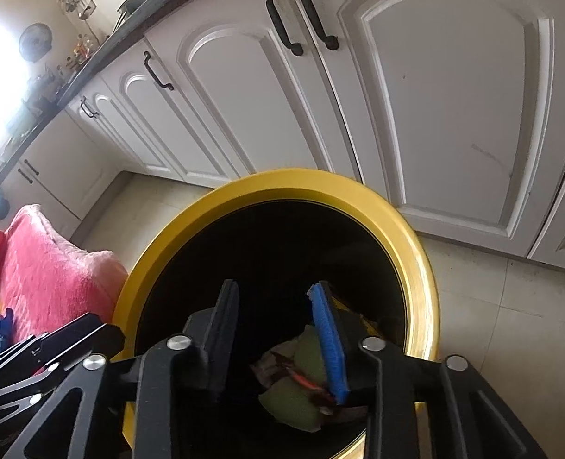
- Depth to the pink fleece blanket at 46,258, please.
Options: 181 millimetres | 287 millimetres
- 287 millimetres
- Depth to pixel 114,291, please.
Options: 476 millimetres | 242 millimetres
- 242 millimetres
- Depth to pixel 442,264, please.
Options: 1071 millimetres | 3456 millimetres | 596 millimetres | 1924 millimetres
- 596 millimetres
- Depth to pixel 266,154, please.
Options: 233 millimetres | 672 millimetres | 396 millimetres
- 672 millimetres
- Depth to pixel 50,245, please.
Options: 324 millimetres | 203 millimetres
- 324 millimetres
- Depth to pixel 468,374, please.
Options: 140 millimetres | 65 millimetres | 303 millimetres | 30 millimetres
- 65 millimetres
